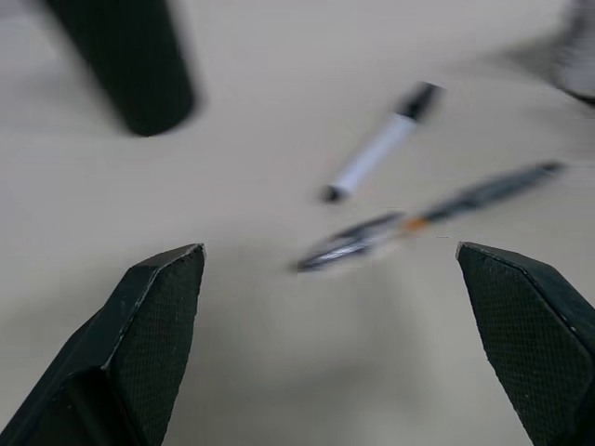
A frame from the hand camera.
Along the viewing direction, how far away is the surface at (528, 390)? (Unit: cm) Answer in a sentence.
In this image, the depth of the surface at (528, 390) is roughly 7.2 centimetres.
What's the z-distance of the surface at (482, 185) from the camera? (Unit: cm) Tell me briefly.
The surface at (482, 185) is at a depth of 19.0 centimetres.
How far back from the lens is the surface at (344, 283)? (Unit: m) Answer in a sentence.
Along the camera's viewing axis, the surface at (344, 283) is 0.161 metres out.
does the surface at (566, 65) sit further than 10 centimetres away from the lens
Yes
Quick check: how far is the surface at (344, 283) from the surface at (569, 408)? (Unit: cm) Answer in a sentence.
The direct distance between the surface at (344, 283) and the surface at (569, 408) works out to 10.4 centimetres.
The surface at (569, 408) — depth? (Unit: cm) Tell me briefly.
The surface at (569, 408) sits 6.1 centimetres from the camera.
